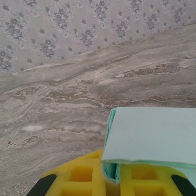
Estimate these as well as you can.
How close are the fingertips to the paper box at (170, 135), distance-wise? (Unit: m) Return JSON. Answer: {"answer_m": 0.044}
